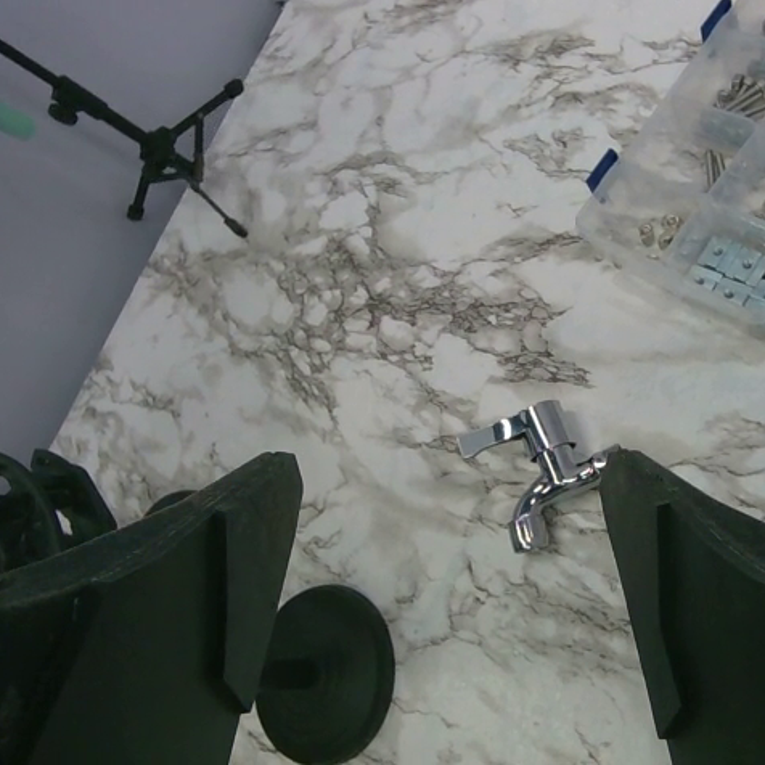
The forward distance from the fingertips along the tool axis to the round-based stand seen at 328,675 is 0.034 m.
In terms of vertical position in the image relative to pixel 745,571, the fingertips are further up.
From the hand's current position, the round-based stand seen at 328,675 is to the left.
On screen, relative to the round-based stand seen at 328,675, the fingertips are higher.
